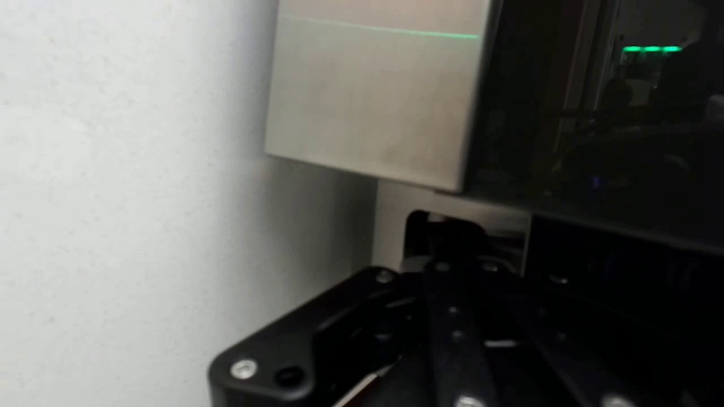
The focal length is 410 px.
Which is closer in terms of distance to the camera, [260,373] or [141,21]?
[260,373]

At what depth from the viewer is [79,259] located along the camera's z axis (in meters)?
0.109

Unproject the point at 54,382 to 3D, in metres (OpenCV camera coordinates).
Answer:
(-0.082, 0.047, 0.110)

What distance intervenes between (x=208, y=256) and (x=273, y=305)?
41mm

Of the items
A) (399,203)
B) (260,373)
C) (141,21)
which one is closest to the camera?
(260,373)

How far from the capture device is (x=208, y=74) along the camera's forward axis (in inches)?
5.02

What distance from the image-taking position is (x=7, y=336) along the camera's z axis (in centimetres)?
10.0

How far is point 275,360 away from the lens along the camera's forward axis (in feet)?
0.288

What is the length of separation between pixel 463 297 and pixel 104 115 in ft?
0.336

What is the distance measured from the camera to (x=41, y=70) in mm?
94

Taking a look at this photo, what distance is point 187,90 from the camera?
0.123 m

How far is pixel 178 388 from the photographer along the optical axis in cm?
14.2

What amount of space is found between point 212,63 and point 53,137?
48 mm

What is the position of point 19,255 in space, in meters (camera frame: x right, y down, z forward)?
(-0.082, 0.012, 0.098)

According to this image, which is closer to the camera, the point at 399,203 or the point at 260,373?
the point at 260,373

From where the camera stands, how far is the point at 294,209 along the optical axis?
0.558 ft

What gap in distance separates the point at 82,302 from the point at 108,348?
1.8cm

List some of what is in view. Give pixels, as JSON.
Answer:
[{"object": "door", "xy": [373, 107]}, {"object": "narrow control strip", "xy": [611, 260]}]
